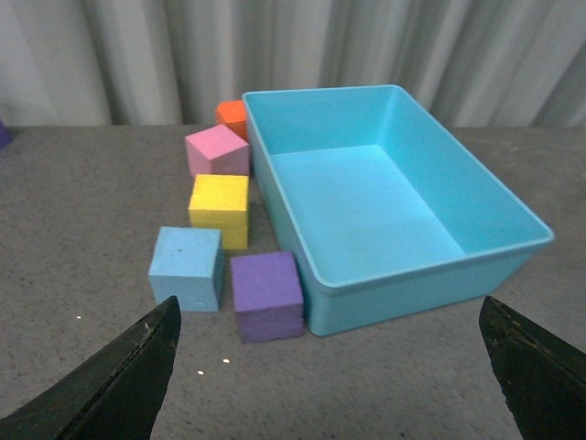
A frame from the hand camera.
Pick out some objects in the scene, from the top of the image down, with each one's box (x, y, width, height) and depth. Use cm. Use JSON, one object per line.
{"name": "blue plastic bin", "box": [244, 85, 310, 251], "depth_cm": 49.1}
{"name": "orange block", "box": [216, 100, 32, 41], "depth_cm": 52.7}
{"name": "purple block", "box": [0, 119, 13, 29], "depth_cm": 53.0}
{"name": "pink block", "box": [185, 125, 65, 52], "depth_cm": 45.5}
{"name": "yellow block", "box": [189, 174, 60, 75], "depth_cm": 39.0}
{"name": "light blue block", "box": [148, 226, 76, 86], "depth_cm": 33.8}
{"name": "purple block", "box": [231, 252, 73, 91], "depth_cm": 31.4}

